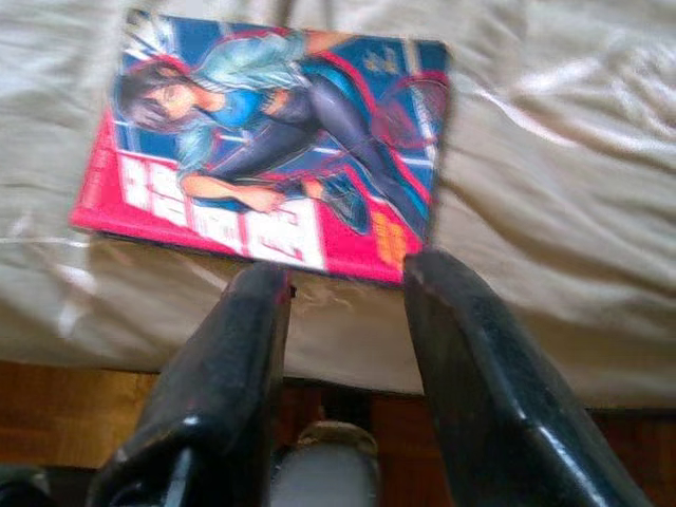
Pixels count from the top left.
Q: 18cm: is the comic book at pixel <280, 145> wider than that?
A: no
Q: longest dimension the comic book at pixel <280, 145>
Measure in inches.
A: close to 8.3in
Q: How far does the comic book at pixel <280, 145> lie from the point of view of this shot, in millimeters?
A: About 254mm.
